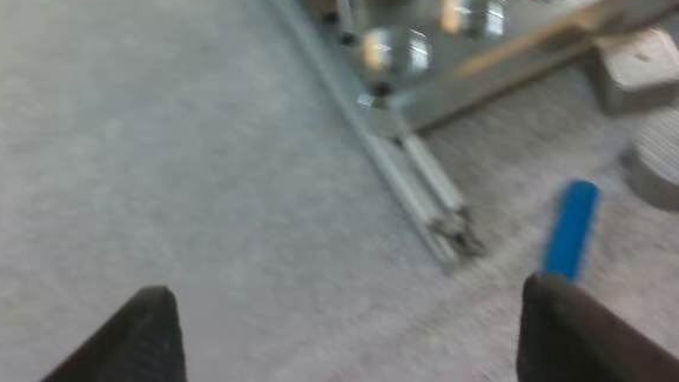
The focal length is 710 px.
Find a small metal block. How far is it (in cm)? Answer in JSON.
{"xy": [638, 79], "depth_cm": 40.6}
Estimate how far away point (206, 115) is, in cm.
48.3
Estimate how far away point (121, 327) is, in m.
0.088
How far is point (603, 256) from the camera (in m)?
0.379
